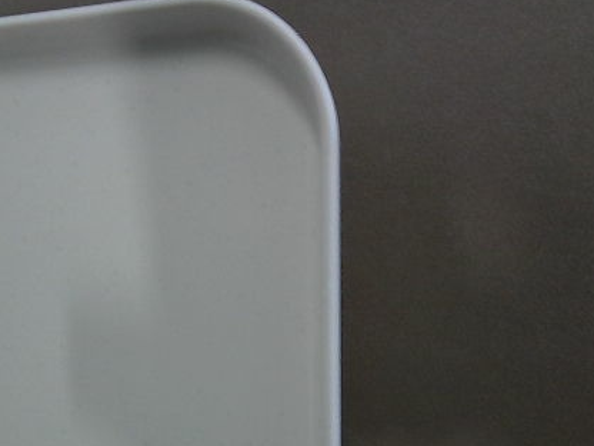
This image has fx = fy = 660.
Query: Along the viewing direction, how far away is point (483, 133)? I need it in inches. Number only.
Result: 7.3
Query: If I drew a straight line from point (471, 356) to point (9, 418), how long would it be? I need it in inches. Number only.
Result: 5.4
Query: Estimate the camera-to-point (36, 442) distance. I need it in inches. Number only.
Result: 7.6
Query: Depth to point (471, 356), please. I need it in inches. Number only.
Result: 7.4
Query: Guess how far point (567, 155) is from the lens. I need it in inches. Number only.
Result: 7.0
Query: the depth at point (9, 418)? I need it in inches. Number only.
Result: 7.7
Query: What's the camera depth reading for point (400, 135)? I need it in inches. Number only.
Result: 7.5
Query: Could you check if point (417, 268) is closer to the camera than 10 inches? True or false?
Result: True.
